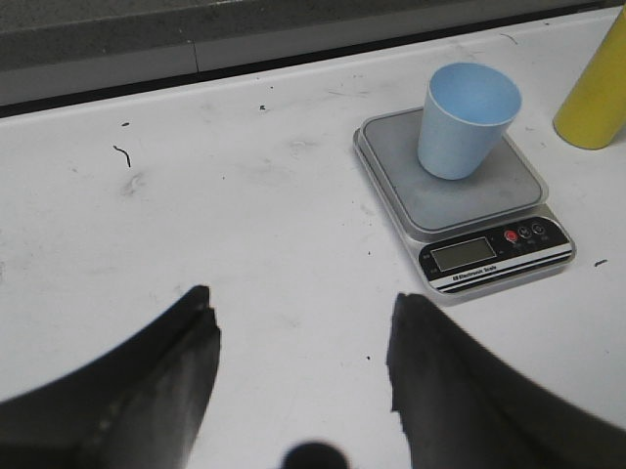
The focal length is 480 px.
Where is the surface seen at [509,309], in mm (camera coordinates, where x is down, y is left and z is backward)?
(82, -166, -411)

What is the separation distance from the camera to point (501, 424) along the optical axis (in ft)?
0.232

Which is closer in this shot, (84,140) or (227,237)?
(227,237)

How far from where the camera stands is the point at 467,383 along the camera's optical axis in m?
0.081

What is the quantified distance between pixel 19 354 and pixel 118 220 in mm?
133

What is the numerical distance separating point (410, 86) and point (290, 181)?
20.5cm

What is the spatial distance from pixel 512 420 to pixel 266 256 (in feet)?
1.204

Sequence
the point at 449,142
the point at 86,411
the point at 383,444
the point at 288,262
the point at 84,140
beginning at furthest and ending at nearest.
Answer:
the point at 84,140 > the point at 288,262 > the point at 449,142 > the point at 383,444 > the point at 86,411

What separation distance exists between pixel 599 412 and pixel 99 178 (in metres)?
0.474

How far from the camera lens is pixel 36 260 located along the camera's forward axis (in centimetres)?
41.4

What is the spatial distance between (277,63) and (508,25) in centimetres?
33.2

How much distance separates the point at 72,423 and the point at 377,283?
36.7 cm

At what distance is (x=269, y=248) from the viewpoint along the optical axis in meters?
0.433

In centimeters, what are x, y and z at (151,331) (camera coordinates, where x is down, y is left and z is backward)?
(2.3, 3.2, -9.4)

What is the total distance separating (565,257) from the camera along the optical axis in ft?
1.384

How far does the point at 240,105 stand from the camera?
539 millimetres

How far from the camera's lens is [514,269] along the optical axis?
16.22 inches

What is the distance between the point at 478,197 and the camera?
43.3cm

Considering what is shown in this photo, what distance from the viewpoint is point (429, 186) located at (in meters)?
0.436

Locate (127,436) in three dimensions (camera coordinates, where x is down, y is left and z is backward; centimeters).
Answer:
(3.2, 2.7, -7.0)

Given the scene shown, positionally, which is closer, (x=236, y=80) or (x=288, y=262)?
(x=288, y=262)

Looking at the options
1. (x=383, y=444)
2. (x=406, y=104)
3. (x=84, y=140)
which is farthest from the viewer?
(x=406, y=104)

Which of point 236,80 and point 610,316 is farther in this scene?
point 236,80
